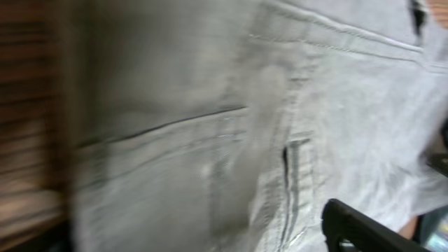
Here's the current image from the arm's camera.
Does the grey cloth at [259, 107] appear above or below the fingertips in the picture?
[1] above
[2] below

1

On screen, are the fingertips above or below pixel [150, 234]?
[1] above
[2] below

1

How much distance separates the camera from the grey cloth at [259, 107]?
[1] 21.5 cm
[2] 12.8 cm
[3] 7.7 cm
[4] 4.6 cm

2

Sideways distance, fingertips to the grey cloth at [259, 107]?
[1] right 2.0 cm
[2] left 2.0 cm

1

